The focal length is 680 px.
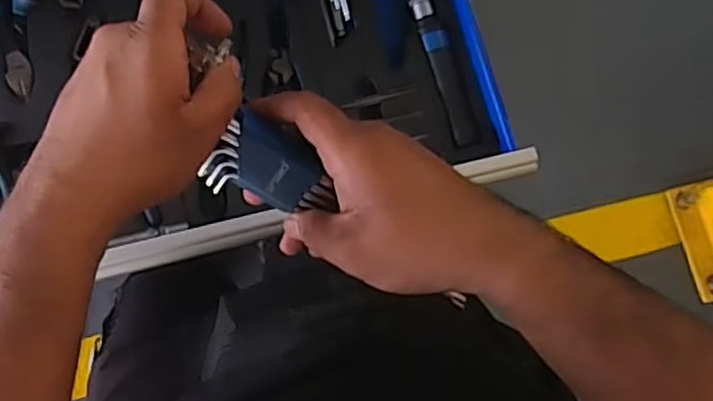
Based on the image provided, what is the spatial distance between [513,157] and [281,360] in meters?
0.276

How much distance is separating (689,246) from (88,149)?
1.350 meters

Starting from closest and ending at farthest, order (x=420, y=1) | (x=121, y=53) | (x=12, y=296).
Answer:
(x=12, y=296) < (x=121, y=53) < (x=420, y=1)

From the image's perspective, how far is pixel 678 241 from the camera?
4.628 ft

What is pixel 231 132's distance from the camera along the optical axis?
0.358m

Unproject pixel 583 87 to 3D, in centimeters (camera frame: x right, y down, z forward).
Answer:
(55.6, -28.5, 176.9)

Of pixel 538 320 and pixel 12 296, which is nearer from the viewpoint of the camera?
pixel 12 296

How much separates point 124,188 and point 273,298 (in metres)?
0.219

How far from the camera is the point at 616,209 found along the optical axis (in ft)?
4.608

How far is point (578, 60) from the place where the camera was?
176.2 centimetres

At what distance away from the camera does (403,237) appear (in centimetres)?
33.3

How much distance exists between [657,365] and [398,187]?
14.6 cm

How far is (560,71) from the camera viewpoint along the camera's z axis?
1.818 metres

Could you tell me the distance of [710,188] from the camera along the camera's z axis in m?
1.413

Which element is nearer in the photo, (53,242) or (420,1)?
(53,242)

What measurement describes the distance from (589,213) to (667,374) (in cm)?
111.1

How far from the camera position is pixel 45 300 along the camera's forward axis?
28.7cm

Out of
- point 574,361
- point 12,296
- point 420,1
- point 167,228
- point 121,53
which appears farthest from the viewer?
point 420,1

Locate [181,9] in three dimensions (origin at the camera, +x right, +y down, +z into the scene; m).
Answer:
(-0.089, -0.097, 0.333)

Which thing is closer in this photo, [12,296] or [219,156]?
[12,296]

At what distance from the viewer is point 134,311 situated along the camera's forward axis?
696 millimetres

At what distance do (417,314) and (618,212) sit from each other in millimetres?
1054

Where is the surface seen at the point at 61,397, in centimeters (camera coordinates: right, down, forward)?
(-13.7, 9.1, 30.5)
